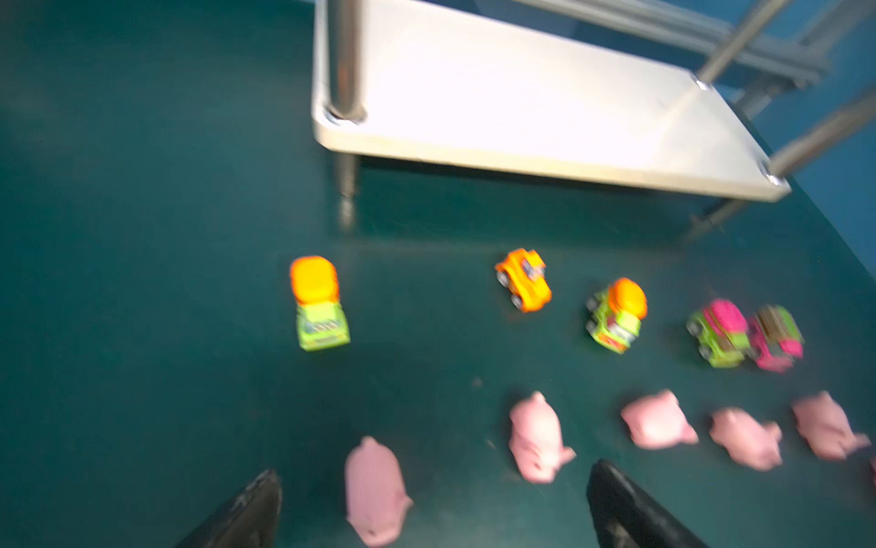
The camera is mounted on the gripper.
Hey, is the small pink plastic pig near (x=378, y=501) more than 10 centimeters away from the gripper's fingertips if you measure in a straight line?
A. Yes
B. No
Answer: B.
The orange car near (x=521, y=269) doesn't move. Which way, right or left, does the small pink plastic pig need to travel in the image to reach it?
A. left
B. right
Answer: B.
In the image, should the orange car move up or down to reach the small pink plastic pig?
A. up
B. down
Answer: B.
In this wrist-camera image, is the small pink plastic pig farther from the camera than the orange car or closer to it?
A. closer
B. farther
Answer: A.
